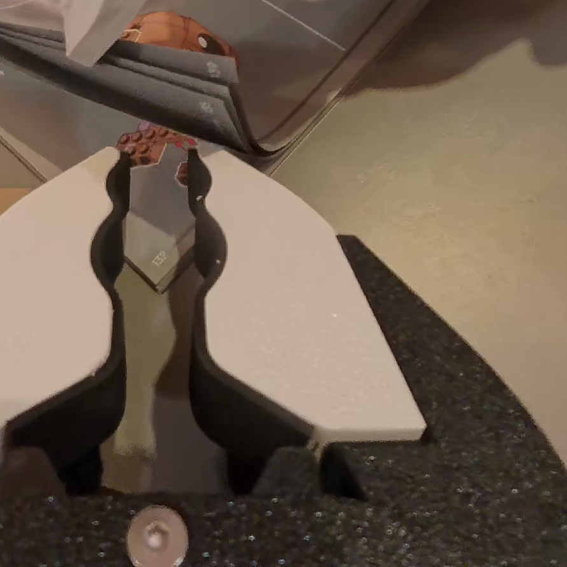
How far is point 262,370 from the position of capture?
0.075 m

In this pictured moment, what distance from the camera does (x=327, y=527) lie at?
0.058 metres

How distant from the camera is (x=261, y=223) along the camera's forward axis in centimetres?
9.9

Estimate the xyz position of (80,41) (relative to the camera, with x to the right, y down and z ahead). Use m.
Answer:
(-0.044, -0.053, 0.098)

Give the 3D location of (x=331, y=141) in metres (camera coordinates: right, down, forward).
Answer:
(0.013, -0.044, 0.159)

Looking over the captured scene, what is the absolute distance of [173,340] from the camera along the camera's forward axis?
0.148 meters

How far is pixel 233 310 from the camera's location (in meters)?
0.082

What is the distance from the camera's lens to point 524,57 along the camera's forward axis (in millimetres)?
166

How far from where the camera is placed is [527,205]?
15.9 centimetres

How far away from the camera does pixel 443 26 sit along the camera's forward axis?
16.7 cm

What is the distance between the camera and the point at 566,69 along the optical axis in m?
0.166

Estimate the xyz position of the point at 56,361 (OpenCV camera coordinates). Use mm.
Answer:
(-32, 11, 69)

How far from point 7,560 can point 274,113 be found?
0.445ft
